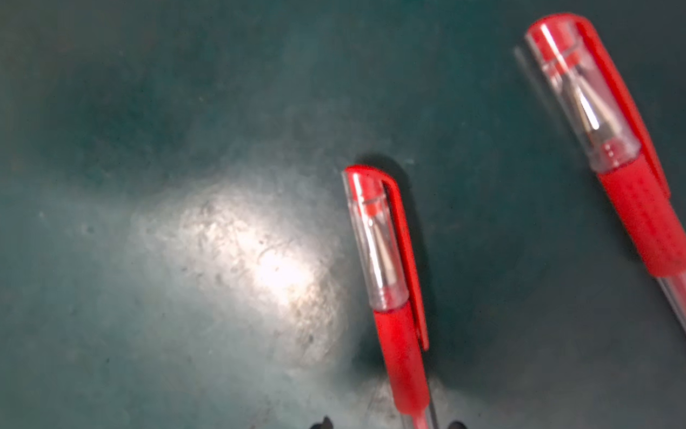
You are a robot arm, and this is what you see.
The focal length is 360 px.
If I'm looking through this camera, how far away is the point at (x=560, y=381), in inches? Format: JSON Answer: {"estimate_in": 3.9}
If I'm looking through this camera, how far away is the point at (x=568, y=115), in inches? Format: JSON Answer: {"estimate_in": 3.5}
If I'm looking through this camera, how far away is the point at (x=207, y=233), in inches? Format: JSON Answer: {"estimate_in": 4.4}
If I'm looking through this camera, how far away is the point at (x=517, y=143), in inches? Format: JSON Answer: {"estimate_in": 3.6}
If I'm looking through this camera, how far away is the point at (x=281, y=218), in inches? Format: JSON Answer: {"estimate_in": 4.2}
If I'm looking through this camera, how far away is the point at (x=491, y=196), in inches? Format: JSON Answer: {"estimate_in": 3.8}
